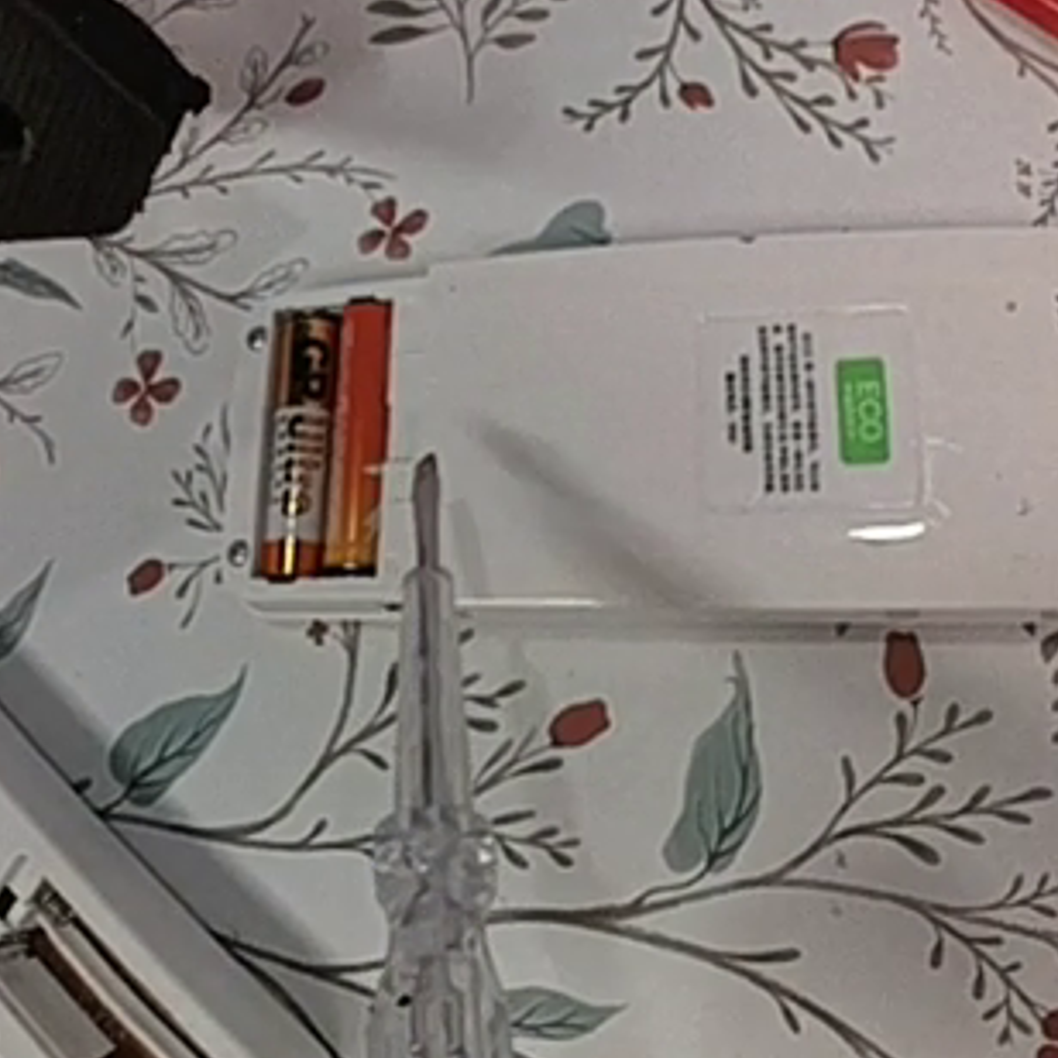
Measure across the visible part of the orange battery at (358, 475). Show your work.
Physical size: about 4.3 cm
Endpoints: (353, 573), (368, 302)
Apparent size = sqrt((368 - 353)^2 + (573 - 302)^2) = 271 px
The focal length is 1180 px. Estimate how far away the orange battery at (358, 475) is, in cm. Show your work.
Depth = focal length * physical size / apparent size = 1180 * 4.3 / 271 = 18.7 cm
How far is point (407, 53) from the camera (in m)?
0.203
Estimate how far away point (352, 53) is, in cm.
20.8
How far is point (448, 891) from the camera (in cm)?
10.3
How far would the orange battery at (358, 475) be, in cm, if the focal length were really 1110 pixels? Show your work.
Depth = focal length * physical size / apparent size = 1110 * 4.3 / 271 = 17.6 cm
